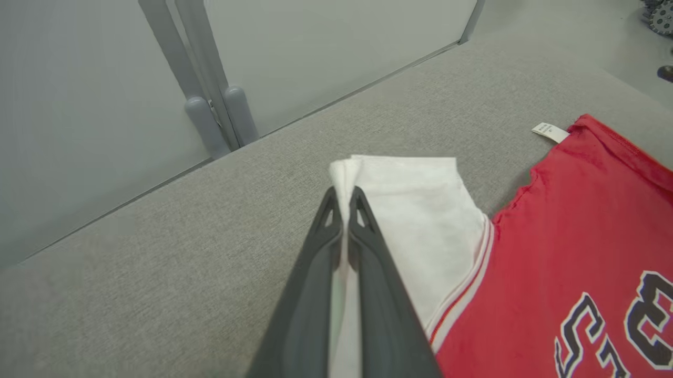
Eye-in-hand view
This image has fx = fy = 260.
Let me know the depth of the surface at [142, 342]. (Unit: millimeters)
152
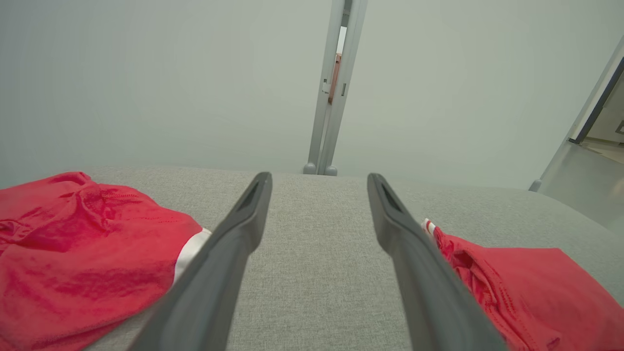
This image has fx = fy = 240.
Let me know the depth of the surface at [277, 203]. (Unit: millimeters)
343
